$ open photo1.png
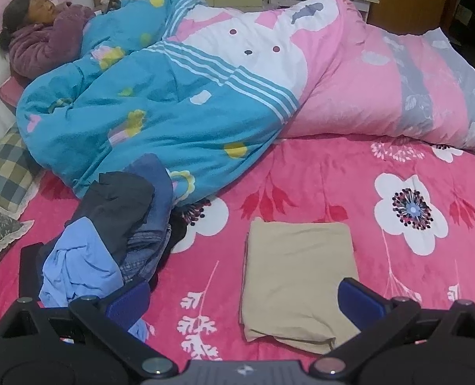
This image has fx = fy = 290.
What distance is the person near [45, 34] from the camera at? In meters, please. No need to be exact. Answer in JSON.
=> {"result_m": 0.78}
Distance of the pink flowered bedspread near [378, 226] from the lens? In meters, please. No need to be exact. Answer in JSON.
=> {"result_m": 0.66}
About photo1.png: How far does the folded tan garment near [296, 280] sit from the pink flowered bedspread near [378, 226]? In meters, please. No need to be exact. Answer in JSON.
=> {"result_m": 0.28}
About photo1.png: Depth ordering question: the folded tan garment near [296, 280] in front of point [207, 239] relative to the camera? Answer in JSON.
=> {"result": true}
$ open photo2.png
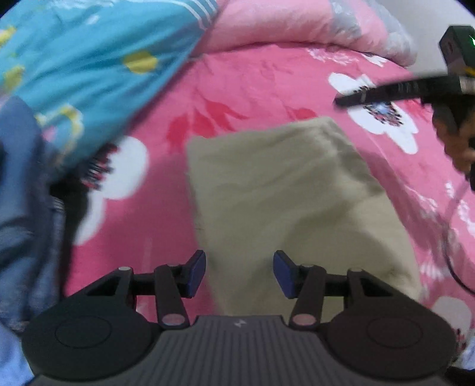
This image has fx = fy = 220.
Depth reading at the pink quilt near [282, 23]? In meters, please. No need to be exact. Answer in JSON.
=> {"result_m": 0.39}
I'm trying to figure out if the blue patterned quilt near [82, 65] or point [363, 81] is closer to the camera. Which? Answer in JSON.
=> {"result": "blue patterned quilt near [82, 65]"}
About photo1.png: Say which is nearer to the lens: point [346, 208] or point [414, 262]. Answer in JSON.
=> {"result": "point [414, 262]"}
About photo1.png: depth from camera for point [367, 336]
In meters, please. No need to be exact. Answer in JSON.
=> {"result_m": 0.07}
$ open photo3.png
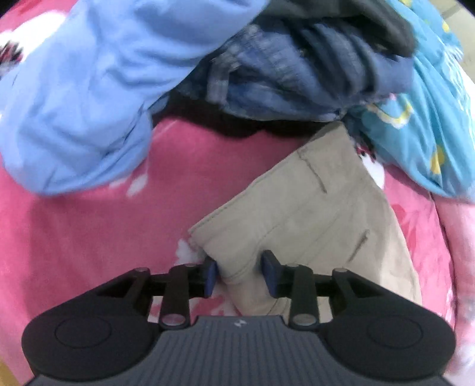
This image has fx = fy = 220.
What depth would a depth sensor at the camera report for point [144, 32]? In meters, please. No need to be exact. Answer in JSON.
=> {"result_m": 0.11}
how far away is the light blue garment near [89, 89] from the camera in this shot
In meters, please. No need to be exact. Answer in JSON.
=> {"result_m": 0.10}
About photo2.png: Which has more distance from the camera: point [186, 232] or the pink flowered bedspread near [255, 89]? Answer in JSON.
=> {"result": "pink flowered bedspread near [255, 89]"}
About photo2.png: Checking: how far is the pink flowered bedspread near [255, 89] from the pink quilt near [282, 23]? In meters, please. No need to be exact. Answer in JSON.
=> {"result_m": 0.24}
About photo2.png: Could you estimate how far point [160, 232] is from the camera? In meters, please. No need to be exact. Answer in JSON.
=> {"result_m": 0.25}
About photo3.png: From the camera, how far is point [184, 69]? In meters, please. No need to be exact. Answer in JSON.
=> {"result_m": 0.14}
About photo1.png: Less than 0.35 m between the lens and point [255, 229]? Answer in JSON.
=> {"result": false}
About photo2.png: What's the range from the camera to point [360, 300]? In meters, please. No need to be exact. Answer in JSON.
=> {"result_m": 0.07}
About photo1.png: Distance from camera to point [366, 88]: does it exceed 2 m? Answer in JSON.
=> {"result": false}
